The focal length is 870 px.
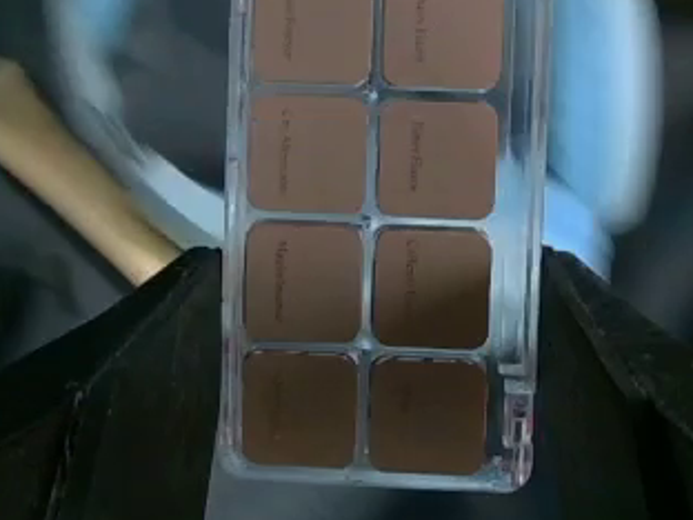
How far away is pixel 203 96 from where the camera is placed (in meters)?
0.311

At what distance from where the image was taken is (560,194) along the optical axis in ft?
0.882

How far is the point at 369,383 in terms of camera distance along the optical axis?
0.141m

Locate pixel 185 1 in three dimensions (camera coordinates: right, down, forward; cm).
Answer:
(-5.7, -9.2, 30.7)

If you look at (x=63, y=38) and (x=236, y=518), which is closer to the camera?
(x=63, y=38)

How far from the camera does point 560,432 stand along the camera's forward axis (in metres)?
0.125

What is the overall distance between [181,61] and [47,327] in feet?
0.330

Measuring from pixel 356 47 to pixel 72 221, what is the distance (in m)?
0.178

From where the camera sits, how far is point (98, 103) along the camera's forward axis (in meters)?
0.251

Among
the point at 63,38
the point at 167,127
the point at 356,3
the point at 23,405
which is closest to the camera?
the point at 23,405

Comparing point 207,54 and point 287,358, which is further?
point 207,54

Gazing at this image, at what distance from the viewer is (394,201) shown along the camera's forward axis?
0.450 ft

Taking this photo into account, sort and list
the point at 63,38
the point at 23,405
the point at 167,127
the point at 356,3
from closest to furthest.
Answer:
the point at 23,405
the point at 356,3
the point at 63,38
the point at 167,127

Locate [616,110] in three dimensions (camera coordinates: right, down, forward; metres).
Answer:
(0.093, -0.051, 0.289)

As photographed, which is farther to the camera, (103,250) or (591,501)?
(103,250)

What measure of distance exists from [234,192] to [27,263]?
17.4 cm

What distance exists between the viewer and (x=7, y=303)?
0.950 ft

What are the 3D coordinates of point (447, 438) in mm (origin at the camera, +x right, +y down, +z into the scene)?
(16, 28, 141)

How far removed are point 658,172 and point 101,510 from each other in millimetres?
283

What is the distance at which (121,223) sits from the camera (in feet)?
0.937

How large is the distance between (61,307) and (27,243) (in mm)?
24

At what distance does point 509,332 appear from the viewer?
138 mm

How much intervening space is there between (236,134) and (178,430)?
0.048 meters
